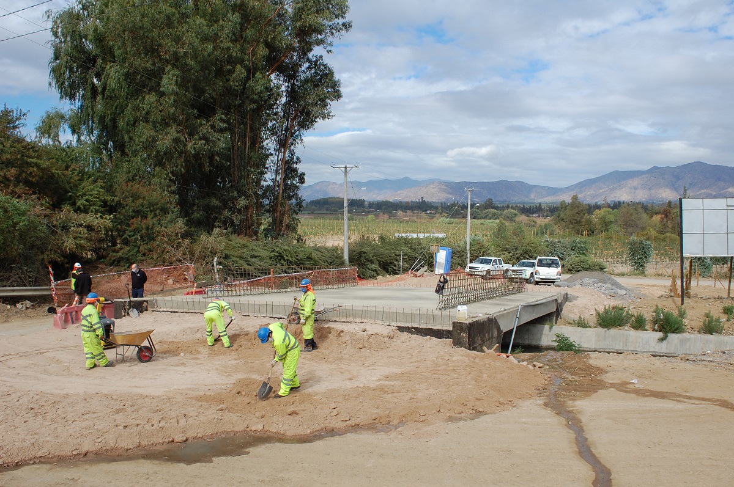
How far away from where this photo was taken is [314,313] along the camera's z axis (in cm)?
1262

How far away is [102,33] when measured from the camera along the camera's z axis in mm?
27234

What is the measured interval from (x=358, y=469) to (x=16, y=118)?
22.6m

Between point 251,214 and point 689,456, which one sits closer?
point 689,456

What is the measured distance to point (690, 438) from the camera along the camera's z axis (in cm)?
817

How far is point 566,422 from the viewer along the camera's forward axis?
8.82 meters

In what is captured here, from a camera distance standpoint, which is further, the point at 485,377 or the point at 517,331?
the point at 517,331

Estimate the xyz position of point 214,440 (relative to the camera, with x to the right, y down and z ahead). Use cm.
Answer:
(-214, 277, 763)

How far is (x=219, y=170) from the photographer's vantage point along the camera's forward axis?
104 feet

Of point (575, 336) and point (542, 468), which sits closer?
point (542, 468)

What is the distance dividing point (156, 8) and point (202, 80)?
3.88 metres

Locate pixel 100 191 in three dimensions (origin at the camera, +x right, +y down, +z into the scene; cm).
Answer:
(-1178, -230, 2406)

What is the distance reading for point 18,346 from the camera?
1236 cm

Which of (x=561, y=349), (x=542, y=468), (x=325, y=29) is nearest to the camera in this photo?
(x=542, y=468)

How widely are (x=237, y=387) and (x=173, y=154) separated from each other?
20368mm

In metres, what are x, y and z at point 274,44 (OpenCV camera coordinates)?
(-5.35, -11.58, 31.59)

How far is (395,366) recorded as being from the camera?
36.9 ft

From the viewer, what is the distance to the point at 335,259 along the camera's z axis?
32094mm

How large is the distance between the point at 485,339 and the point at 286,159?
25477mm

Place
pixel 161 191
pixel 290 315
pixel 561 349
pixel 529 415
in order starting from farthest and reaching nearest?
pixel 161 191
pixel 561 349
pixel 290 315
pixel 529 415

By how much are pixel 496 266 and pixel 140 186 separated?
22.8 metres

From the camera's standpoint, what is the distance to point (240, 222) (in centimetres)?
3262

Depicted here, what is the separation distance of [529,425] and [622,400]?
329cm
